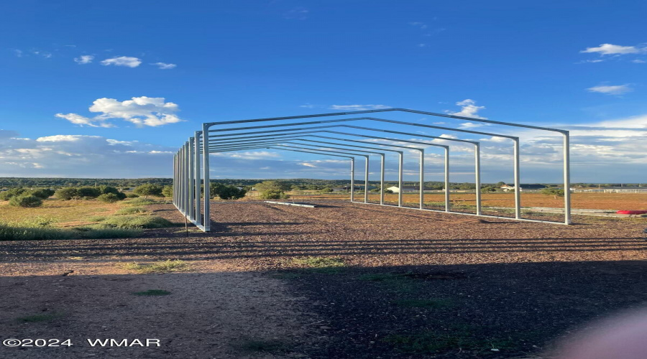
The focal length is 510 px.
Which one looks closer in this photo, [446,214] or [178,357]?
[178,357]

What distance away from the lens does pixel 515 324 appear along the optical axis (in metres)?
5.31

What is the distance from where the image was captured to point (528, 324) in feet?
17.3

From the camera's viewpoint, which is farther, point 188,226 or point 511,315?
point 188,226

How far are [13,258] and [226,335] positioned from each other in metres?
7.71

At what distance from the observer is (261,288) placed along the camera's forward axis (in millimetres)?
7250

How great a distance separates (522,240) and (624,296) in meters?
6.84

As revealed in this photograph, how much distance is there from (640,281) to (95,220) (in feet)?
66.1

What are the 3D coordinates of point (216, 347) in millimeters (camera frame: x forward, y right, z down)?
(4539, -963, 1504)

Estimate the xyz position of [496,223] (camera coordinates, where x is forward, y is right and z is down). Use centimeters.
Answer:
(1880, 642, 164)

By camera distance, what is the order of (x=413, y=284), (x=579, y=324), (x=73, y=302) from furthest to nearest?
(x=413, y=284) > (x=73, y=302) > (x=579, y=324)

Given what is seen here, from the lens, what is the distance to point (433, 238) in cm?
1395

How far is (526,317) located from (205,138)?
39.5 ft

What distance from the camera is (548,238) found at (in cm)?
1388

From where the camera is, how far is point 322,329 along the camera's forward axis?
16.9 ft

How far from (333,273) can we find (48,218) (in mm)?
20316

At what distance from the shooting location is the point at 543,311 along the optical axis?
19.2 feet

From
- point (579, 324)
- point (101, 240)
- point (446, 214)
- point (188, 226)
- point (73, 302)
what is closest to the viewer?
point (579, 324)

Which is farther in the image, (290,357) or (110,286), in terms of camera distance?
(110,286)

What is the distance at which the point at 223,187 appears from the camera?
5044 cm

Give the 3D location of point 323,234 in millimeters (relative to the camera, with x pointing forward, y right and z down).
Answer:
(14867, -11, 1614)

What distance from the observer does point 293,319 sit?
5.55m

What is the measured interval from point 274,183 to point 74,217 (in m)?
18.8
